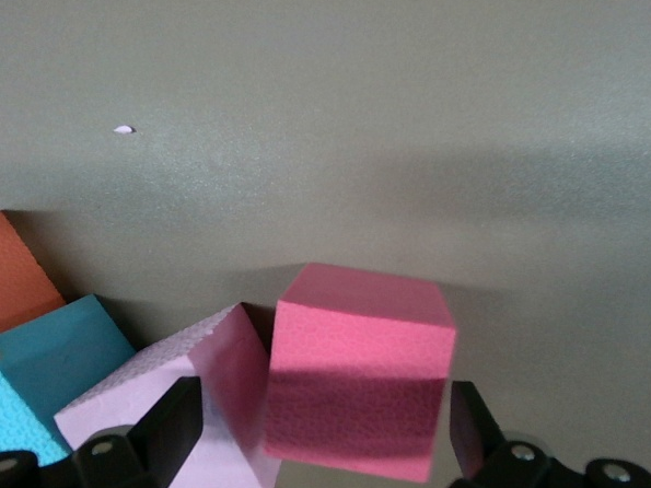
| offset from gripper axis to the orange block located at column 30, row 297 | 6 inches left; 1 inch up |
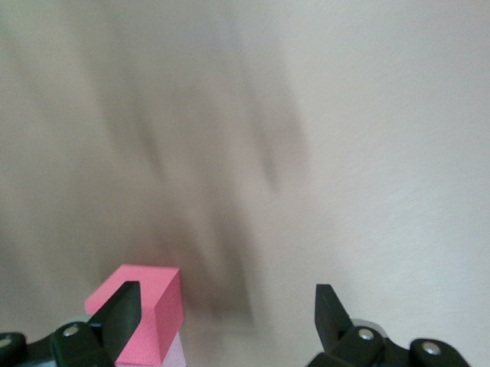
| offset from gripper axis to the pink block located at column 162, row 313 | 2 inches left; 2 inches down |
